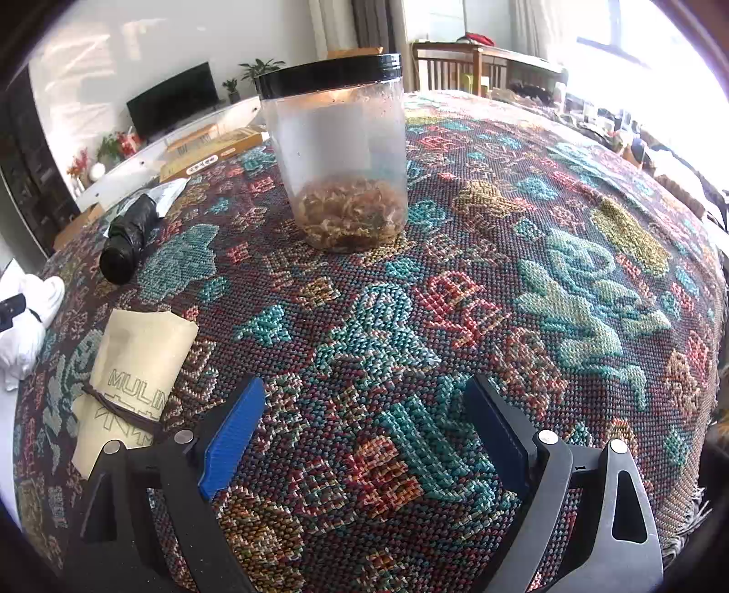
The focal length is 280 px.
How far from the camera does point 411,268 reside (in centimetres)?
16.8

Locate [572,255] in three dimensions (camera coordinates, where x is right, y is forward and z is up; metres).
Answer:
(0.150, 0.157, 0.033)

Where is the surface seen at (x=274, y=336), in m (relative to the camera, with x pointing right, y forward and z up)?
(-0.047, 0.147, -0.018)

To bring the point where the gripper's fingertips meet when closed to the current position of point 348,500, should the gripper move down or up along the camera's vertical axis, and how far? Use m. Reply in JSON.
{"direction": "down", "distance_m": 0.042}

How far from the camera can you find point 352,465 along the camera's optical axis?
102 millimetres

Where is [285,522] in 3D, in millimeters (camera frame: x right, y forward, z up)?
(-31, 86, -90)

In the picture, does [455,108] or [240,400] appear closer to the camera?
[240,400]

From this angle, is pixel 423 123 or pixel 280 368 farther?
pixel 423 123

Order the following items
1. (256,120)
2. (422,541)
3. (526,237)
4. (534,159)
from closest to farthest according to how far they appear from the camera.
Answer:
(422,541) → (526,237) → (534,159) → (256,120)

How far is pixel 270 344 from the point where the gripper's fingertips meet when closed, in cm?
5.3

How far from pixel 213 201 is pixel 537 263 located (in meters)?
0.313

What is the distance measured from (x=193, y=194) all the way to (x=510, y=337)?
1.217 ft

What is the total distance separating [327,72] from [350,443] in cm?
16.6

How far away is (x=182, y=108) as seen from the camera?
5.820 ft

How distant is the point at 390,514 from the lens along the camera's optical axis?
0.087m

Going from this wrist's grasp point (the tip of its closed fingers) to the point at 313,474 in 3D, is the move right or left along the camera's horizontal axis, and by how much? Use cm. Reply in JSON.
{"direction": "left", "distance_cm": 2.1}

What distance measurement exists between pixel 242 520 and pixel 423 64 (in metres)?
2.661

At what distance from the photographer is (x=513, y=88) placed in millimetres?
656

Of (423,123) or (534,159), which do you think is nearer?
(534,159)

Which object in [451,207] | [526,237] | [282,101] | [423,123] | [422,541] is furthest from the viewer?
[423,123]

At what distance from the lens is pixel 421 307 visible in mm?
150

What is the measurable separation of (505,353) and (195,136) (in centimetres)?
271.2

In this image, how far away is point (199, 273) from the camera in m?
0.191

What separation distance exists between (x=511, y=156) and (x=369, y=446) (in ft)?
1.099

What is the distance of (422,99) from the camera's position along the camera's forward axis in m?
0.490

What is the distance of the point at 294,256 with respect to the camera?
0.190m

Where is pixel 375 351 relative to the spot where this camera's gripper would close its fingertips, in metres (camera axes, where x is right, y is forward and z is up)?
(0.006, 0.005, 0.013)
